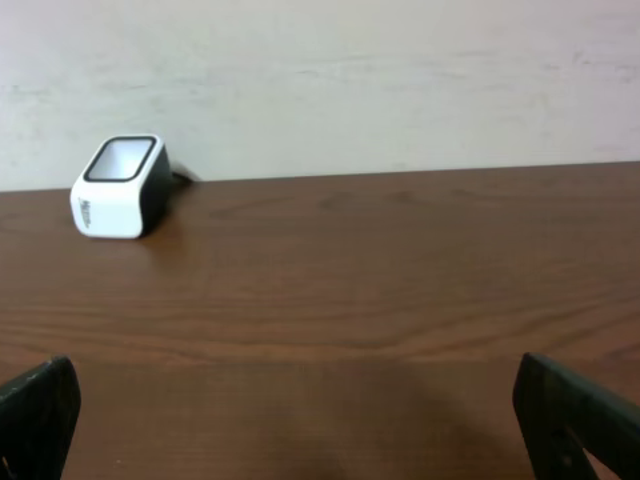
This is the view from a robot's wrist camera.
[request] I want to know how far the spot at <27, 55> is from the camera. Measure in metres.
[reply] 0.526 m
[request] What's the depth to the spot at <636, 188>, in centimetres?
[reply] 52.3 cm
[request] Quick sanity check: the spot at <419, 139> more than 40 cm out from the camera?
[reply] yes
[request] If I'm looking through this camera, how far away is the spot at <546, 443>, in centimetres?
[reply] 8.9 cm
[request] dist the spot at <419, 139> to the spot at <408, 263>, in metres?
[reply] 0.233 m
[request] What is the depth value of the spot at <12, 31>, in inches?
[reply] 20.1 in
